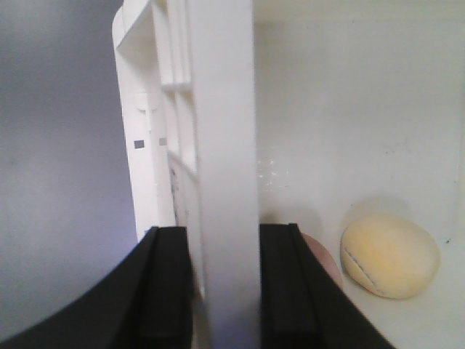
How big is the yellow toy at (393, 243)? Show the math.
Physical size ≈ 7.8 cm
Edge pixels: (359, 284), (412, 221)
Apparent size = sqrt((412 - 359)^2 + (284 - 221)^2) = 82 px
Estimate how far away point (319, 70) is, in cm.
33.7
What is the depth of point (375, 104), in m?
0.354
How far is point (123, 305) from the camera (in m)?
0.069
